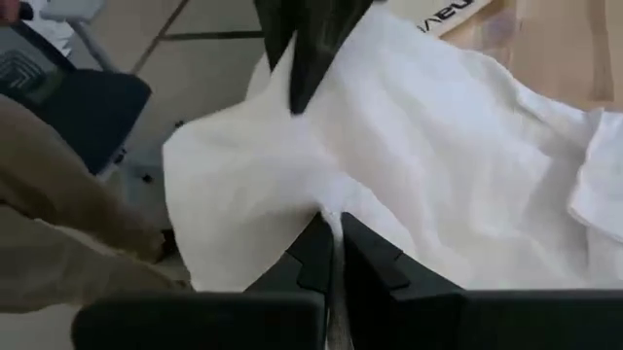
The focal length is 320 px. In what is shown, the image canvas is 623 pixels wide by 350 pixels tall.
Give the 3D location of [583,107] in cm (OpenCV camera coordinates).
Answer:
(28.5, -7.2, 32.7)

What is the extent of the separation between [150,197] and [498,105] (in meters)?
1.47

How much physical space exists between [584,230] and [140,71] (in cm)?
243.1

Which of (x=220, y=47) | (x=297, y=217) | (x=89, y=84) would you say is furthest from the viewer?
(x=220, y=47)

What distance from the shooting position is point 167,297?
0.114 feet

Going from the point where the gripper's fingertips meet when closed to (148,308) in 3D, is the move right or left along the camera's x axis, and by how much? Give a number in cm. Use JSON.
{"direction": "left", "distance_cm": 2.8}

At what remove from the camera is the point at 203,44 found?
2.08 metres

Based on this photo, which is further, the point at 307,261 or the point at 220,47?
the point at 220,47

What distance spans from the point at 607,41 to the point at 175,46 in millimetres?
2323

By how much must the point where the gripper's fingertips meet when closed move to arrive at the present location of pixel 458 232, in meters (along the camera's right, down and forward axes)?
(0.105, 0.026, 0.136)

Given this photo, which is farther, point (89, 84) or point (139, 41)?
point (139, 41)

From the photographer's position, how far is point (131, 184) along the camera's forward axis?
1.51m

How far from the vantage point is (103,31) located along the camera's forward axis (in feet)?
8.31

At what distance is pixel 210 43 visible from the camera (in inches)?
81.21

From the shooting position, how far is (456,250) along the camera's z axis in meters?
0.24

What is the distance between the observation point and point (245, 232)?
0.430 ft

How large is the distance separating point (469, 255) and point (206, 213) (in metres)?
0.20

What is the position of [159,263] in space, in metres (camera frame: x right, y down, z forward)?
(-0.598, 0.349, 1.248)

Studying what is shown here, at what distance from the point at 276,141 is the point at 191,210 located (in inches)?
1.99

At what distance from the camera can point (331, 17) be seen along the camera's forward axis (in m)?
0.15

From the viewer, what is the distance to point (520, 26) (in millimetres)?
403

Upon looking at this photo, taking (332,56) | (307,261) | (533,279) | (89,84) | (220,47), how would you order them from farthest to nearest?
(220,47)
(89,84)
(533,279)
(332,56)
(307,261)

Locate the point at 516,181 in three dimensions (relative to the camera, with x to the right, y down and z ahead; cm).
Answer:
(17.6, 0.5, 26.8)

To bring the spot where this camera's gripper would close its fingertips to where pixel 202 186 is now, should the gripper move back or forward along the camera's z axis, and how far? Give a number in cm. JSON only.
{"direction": "forward", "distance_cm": 3.7}

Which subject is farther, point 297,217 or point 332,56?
point 332,56

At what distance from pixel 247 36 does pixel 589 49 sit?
6.291 feet

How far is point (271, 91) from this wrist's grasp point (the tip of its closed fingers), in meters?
0.09
